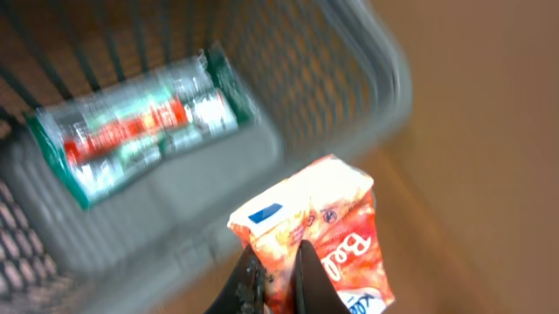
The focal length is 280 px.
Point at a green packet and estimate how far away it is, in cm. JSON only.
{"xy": [220, 110], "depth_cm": 46.0}
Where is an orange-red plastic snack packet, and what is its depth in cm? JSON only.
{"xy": [315, 208], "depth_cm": 9.1}
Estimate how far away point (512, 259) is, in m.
0.52
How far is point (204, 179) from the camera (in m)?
0.43
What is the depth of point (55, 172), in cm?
36.4
